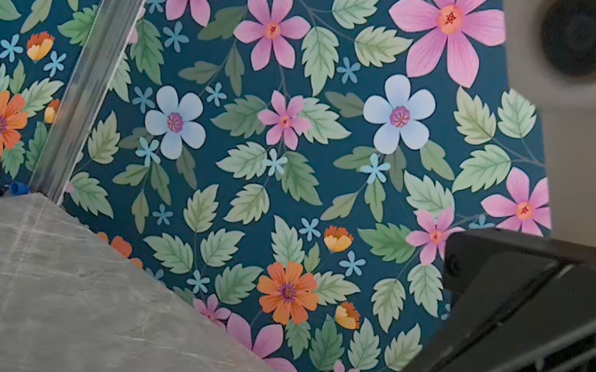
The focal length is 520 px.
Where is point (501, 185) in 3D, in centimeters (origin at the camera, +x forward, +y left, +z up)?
(63.2, -25.3, -0.3)

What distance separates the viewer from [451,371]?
110mm

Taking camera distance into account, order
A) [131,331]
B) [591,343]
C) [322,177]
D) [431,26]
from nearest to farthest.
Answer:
[591,343]
[131,331]
[431,26]
[322,177]

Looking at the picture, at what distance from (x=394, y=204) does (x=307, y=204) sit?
0.381ft

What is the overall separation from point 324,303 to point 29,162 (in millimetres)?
435

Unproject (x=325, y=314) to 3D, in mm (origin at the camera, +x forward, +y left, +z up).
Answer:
(705, -39, -172)

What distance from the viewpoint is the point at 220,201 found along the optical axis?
72.9 centimetres

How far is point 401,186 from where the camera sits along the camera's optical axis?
664mm

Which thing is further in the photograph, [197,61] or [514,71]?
[197,61]

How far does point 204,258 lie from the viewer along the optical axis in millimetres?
742

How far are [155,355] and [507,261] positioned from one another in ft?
1.598

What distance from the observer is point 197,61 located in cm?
71.9

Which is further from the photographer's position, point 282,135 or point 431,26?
point 282,135

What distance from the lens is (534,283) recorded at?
0.424 feet

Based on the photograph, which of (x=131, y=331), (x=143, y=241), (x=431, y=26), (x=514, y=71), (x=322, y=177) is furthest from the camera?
(x=143, y=241)

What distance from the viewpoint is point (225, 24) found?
70.6 cm

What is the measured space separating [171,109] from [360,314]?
366mm

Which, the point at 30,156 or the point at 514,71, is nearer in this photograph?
the point at 514,71

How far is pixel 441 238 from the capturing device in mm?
659

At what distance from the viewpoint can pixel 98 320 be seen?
1.807ft

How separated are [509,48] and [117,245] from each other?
0.724 metres

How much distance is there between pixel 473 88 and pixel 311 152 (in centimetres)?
21.4

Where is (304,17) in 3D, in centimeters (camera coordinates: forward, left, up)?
(67.8, -0.9, 18.9)
